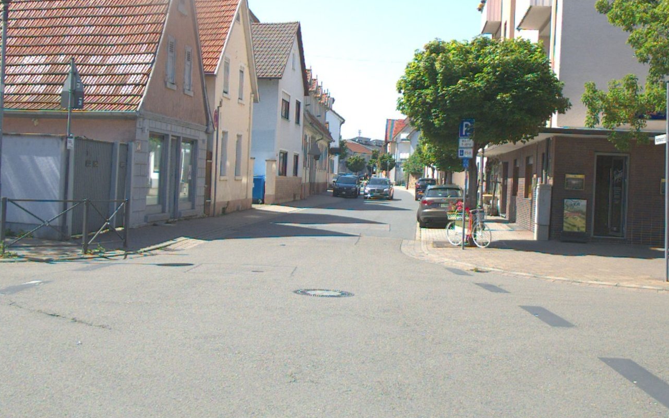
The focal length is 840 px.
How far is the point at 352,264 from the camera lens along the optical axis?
1546 centimetres

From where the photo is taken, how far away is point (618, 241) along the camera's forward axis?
2265 cm

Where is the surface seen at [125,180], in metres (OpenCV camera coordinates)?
(-5.11, -0.67, 20.57)

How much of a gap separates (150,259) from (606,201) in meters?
15.0

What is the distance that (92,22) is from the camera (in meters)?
23.1

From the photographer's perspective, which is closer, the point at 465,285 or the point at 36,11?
the point at 465,285

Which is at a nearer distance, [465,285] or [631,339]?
[631,339]

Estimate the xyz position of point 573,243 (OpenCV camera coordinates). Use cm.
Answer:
(621, 85, 2171)

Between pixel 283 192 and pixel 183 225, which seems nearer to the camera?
pixel 183 225

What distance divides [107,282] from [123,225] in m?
9.73

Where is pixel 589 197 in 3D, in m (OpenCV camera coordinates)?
(6.92, -0.30, 22.68)

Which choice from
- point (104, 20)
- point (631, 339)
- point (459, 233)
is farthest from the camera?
point (104, 20)

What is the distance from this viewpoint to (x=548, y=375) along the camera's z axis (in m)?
6.64

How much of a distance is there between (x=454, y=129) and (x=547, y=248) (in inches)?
141

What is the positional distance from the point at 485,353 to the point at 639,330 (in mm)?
2444

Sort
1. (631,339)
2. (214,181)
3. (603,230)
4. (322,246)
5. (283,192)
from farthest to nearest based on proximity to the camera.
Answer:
(283,192) → (214,181) → (603,230) → (322,246) → (631,339)

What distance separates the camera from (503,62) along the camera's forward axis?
19516mm

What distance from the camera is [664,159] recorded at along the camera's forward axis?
2219 cm

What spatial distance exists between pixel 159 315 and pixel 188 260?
6.45 m

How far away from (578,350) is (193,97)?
1948 cm

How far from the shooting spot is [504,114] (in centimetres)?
1979

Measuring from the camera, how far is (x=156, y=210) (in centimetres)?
2293

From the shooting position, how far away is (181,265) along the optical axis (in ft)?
45.8
